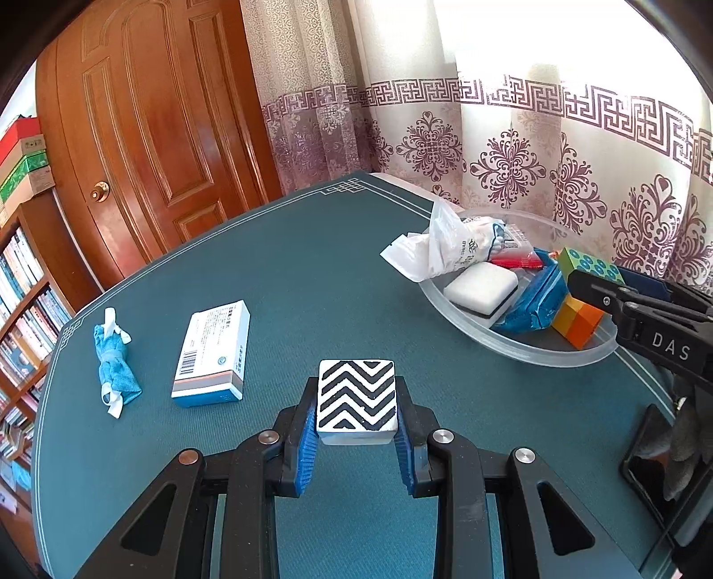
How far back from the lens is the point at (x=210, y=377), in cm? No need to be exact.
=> 20 cm
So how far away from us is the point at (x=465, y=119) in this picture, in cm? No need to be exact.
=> 28 cm
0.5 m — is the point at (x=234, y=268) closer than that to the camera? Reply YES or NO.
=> YES
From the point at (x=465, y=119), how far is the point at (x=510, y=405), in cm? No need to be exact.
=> 34 cm
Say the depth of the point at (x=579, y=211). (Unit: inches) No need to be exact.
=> 9 in
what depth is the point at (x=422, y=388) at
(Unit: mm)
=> 191 mm
